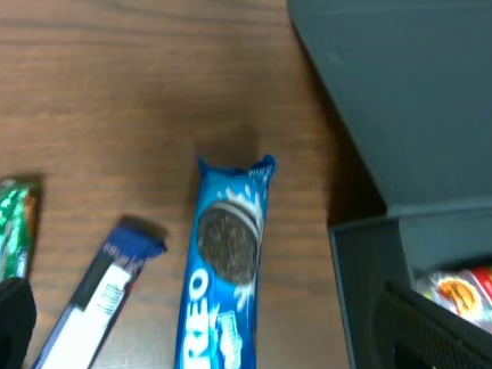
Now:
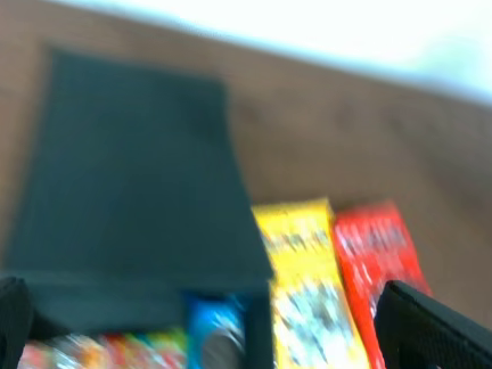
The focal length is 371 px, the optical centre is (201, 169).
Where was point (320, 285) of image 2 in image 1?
out of view
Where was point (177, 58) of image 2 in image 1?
out of view
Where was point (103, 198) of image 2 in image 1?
[440, 102]
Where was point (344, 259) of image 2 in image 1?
out of view
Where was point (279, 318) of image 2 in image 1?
out of view
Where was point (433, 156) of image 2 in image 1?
out of view
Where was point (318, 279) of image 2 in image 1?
out of view
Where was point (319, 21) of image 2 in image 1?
out of view
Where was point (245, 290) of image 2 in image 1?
out of view
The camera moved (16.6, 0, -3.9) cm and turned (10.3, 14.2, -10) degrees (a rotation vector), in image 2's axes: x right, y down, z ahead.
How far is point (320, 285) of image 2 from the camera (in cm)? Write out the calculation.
Match in image 1: out of view, so can't triangulate
Depth by eye ≈ 35.9 cm
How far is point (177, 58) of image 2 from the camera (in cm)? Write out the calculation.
Match in image 1: out of view, so can't triangulate
Depth by eye ≈ 43.2 cm
